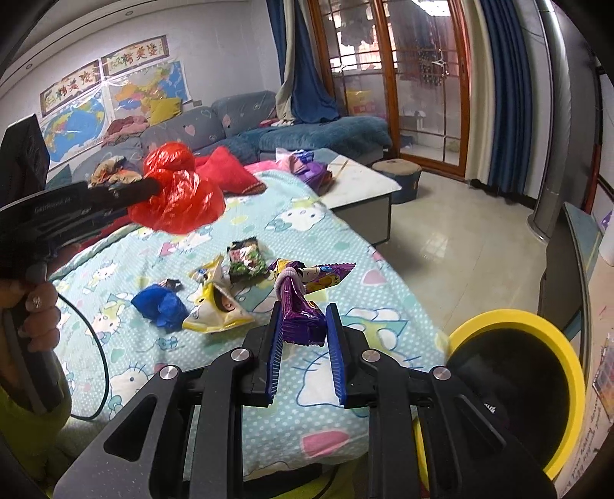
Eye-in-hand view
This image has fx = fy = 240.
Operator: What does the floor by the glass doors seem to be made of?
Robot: Shiny, pale tiles
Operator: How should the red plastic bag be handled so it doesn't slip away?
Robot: Pinch a bunched-up part firmly and lift it gently.
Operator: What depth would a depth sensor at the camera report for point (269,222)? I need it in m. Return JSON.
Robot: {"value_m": 0.400}
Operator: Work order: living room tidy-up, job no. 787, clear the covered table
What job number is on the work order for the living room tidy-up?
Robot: 787
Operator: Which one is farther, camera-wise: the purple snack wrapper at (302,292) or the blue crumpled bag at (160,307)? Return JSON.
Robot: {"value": "blue crumpled bag"}
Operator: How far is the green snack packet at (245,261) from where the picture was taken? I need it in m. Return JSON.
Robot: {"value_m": 0.303}
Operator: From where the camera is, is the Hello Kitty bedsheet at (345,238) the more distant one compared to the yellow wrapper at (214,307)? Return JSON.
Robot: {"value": true}
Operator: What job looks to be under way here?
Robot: Picking up litter
